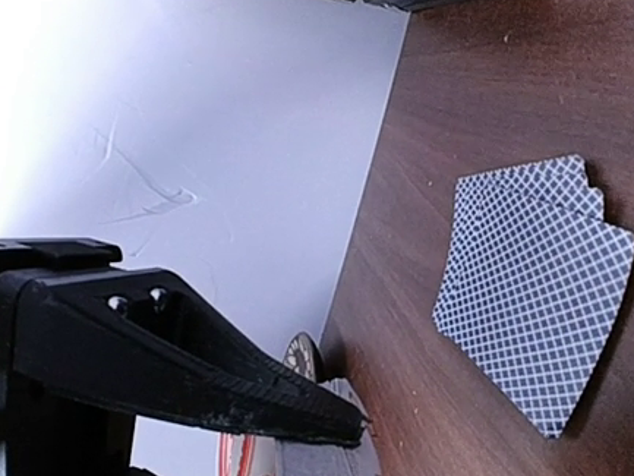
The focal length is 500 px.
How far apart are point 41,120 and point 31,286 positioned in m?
0.364

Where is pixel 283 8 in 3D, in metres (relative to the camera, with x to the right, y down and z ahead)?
(-0.026, -0.189, 0.379)

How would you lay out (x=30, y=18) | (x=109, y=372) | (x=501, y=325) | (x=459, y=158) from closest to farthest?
(x=109, y=372) → (x=501, y=325) → (x=459, y=158) → (x=30, y=18)

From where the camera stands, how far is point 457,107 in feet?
0.784

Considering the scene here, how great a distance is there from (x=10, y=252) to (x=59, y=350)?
3.1cm

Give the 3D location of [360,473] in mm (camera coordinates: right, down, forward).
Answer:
(9, 47, 93)

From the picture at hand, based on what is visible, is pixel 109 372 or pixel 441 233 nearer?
pixel 109 372

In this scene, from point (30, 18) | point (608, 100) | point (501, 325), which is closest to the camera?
point (608, 100)

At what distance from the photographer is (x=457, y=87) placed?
0.795ft

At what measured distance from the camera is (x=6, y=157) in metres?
0.387

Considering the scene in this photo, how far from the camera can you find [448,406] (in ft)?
0.630

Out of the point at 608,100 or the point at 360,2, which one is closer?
the point at 608,100

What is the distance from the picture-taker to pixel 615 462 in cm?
10.2

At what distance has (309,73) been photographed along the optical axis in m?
0.398

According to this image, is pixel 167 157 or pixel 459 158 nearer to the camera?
pixel 459 158

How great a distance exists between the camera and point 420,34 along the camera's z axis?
307 millimetres

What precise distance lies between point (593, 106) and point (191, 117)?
332mm

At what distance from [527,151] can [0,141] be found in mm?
422

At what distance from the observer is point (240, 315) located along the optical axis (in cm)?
46.1

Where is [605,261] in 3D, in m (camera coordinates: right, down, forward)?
(0.080, 0.005, 0.122)

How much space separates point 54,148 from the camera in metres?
0.394

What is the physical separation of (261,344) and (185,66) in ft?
0.875

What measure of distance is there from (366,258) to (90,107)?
267mm
